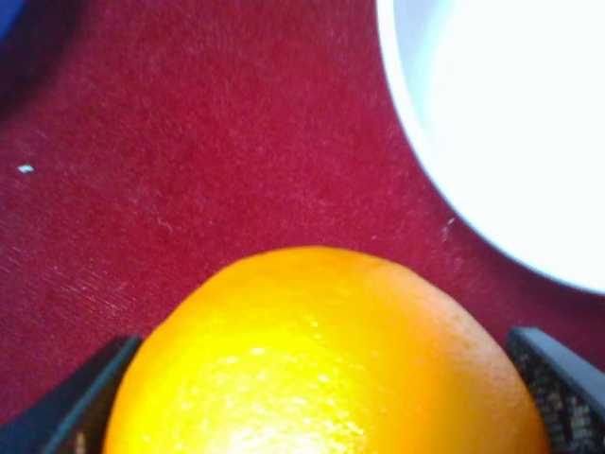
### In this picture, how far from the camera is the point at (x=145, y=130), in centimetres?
20.9cm, roughly.

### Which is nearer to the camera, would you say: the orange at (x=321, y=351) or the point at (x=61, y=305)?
The orange at (x=321, y=351) is nearer.

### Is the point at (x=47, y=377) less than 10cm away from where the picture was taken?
no

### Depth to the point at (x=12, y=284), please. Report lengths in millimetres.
That's 221mm.

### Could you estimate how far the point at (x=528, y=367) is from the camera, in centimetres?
Around 10.4cm.

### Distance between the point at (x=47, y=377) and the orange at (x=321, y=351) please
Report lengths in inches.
roughly 7.4in

